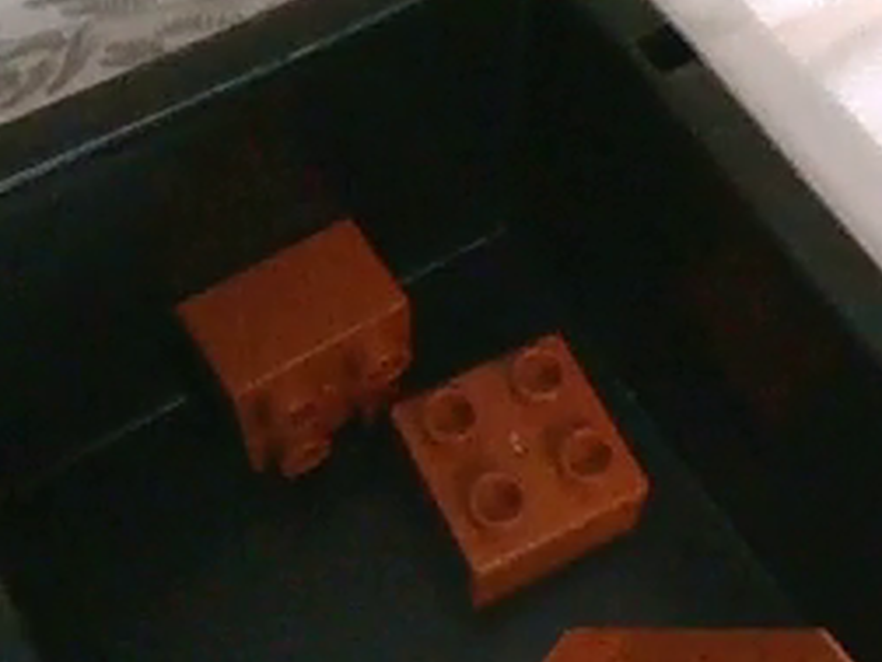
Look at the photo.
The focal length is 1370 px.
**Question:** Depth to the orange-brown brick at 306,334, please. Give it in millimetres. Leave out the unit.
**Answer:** 213

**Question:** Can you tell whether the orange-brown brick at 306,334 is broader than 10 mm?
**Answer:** yes

